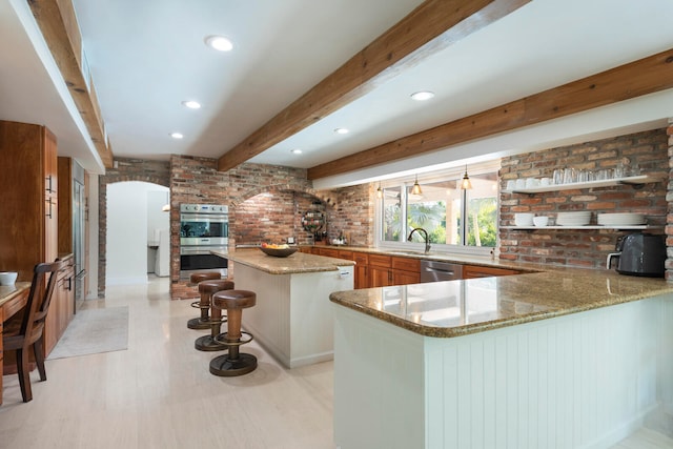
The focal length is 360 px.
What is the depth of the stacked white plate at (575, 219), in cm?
324.2
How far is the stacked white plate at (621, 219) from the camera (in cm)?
289.5
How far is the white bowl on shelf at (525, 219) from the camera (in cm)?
372.7
